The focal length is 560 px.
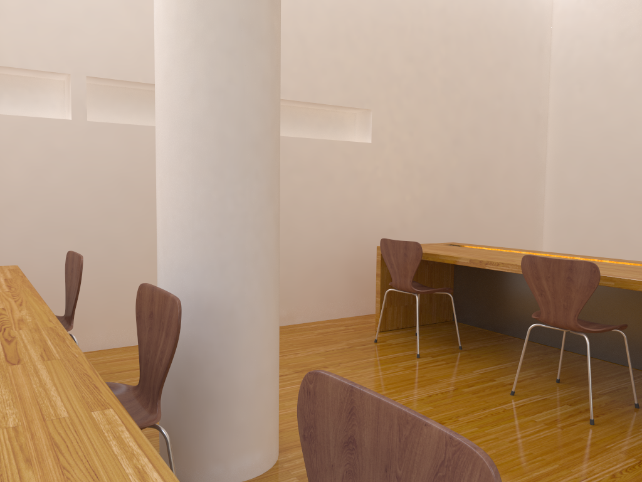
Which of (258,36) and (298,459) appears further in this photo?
(298,459)

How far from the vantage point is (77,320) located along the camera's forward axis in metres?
3.33

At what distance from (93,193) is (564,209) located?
4.32m

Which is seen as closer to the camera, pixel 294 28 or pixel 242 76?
pixel 242 76

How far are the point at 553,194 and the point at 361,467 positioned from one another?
17.7 feet

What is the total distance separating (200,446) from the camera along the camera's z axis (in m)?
1.82

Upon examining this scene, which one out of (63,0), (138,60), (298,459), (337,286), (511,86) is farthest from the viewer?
(511,86)

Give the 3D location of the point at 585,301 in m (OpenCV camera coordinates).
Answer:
(1.14, 0.26, 2.40)

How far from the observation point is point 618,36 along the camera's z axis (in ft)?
16.3

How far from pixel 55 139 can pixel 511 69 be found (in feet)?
13.2

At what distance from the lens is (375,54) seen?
4.38 m

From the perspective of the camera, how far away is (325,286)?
4.28 meters

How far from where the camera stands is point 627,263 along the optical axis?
3.05m

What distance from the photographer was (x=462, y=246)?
4062 mm

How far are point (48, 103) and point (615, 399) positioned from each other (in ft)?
11.5

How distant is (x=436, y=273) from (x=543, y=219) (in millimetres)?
2089

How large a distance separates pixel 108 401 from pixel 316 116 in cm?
368

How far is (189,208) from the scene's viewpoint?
5.79 feet

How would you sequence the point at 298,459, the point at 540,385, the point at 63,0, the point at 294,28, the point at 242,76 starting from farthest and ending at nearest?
the point at 294,28 > the point at 63,0 > the point at 540,385 > the point at 298,459 > the point at 242,76

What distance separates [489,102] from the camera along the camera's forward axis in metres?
5.11

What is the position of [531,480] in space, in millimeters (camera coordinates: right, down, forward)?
(717, 813, 1889)

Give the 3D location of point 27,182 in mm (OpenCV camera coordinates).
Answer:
(-1655, -327, 3134)

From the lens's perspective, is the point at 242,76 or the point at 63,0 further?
the point at 63,0
